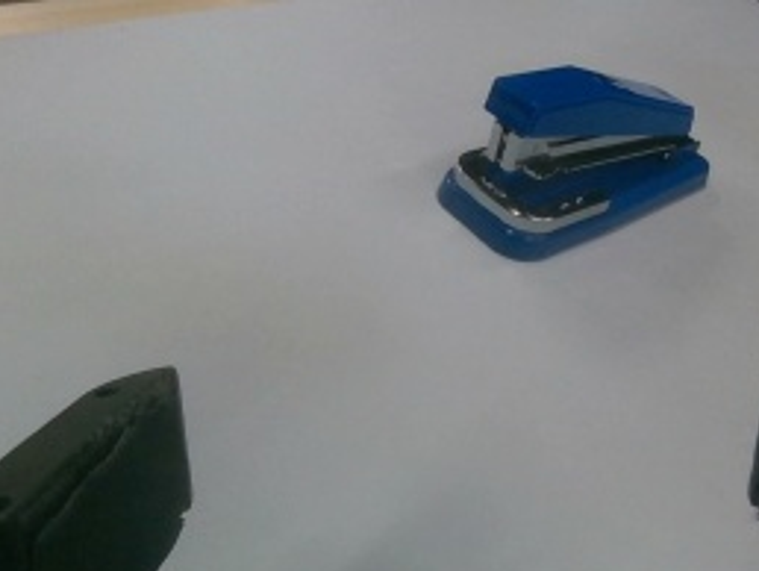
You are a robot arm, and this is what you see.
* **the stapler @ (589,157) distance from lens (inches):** 10.2
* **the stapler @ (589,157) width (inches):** 2.7
